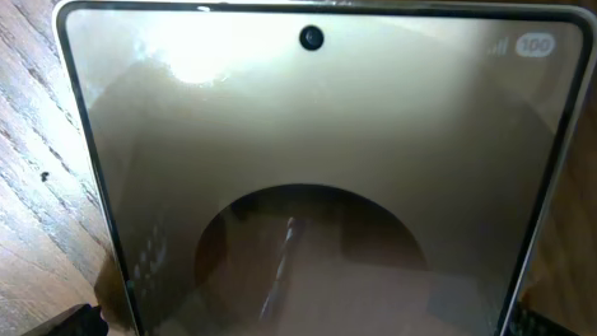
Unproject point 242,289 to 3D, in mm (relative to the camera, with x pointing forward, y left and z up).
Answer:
(88, 12, -26)

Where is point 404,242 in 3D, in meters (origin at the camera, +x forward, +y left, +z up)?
(0.079, -0.021, -0.014)

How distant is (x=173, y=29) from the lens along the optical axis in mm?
65

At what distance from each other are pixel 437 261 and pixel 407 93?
0.115 feet

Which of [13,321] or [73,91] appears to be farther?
[13,321]

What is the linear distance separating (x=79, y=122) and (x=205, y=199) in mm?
26

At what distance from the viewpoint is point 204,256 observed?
85 mm

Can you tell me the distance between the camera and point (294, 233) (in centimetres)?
8.0

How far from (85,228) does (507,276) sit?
0.285ft

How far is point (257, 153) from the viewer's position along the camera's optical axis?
7.3 cm

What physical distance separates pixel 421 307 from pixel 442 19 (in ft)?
0.19

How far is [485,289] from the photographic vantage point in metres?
0.08

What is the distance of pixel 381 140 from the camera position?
6.9 centimetres

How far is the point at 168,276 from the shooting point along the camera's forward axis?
88 mm

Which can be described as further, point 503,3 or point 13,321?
point 13,321

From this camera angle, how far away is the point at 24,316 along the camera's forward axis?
10.1cm

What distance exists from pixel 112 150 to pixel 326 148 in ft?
0.12

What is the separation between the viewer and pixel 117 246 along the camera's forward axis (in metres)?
0.09

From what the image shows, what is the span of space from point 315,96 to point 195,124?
2.1cm

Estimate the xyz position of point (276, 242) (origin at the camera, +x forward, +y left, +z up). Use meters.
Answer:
(0.081, 0.004, -0.015)

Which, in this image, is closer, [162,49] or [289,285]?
[162,49]
